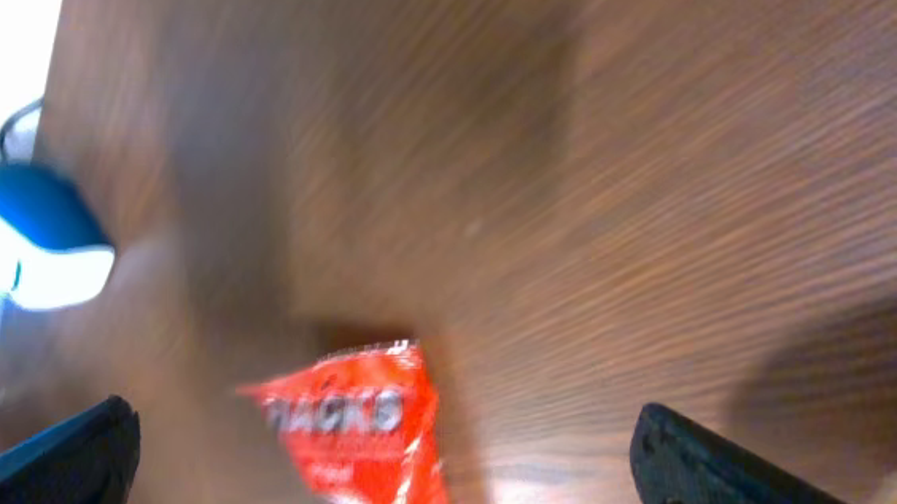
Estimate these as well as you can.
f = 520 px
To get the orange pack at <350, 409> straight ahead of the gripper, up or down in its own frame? Down.
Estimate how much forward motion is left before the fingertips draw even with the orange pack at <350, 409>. About 13.0 centimeters.
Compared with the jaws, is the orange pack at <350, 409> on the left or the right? Left.
